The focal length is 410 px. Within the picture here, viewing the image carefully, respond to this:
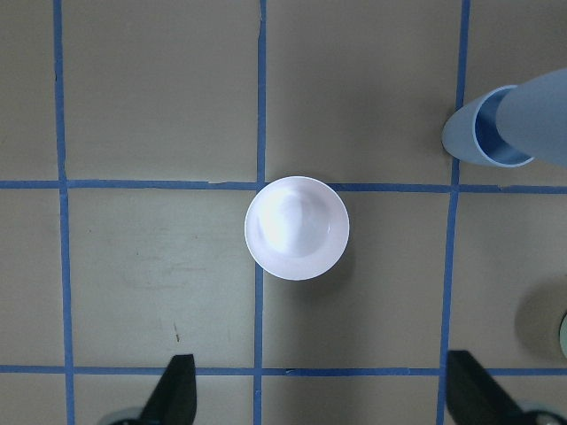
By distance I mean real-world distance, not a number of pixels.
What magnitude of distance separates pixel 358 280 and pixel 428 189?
14.2cm

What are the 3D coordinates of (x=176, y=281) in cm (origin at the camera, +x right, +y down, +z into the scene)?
(-14.2, 8.7, 51.6)

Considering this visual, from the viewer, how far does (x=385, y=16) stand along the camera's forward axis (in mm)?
482

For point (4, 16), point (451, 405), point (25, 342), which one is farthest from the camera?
point (25, 342)

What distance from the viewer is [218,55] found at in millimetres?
484

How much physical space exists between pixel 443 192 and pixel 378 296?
152 mm

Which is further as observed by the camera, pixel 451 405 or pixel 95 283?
pixel 95 283

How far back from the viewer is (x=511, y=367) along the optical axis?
0.54 meters

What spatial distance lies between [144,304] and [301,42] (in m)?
0.37

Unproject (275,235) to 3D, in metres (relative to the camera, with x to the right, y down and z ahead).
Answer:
(-0.018, 0.029, 0.508)

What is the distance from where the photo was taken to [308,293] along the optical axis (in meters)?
0.52

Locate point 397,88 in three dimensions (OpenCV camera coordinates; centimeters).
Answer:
(12.7, -14.6, 49.4)

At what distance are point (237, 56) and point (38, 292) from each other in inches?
15.01

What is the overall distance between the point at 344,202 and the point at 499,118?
0.639 feet

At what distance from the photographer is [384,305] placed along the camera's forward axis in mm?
525

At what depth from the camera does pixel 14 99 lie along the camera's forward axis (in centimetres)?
48.6

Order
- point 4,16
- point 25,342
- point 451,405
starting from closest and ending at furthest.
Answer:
point 451,405 → point 4,16 → point 25,342

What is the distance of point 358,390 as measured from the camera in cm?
53.5

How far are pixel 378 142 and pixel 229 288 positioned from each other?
0.26 m

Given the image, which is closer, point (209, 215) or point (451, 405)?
point (451, 405)

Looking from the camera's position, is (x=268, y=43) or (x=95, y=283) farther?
(x=95, y=283)

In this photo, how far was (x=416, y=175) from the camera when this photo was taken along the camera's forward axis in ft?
1.67

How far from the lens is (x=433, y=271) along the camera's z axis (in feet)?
1.71
